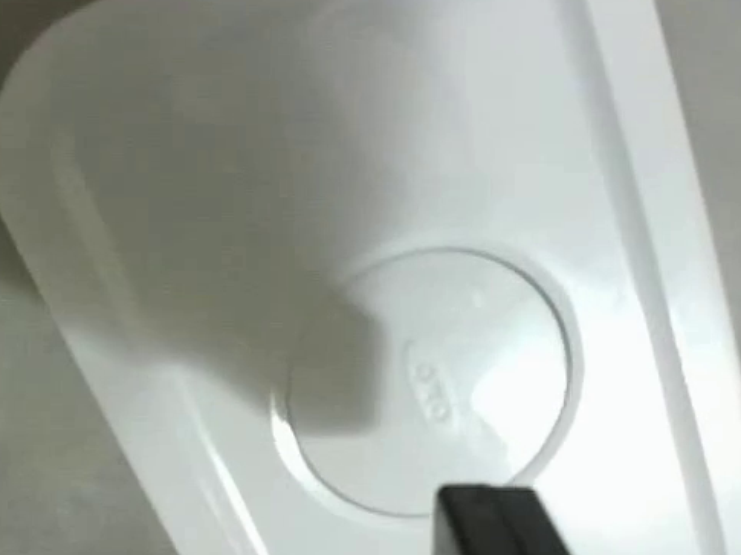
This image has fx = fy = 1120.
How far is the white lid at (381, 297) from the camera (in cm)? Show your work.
True size ≈ 10.9 cm
Edges: (81, 369), (707, 219)
Size in the image = √((707 - 81)² + (369 - 219)²) = 644 px
Distance = focal length × true size / size in the image = 1120 × 10.9 / 644 = 19.0 cm
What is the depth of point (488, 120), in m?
0.178
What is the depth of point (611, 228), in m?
0.188
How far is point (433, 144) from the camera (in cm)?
17.9
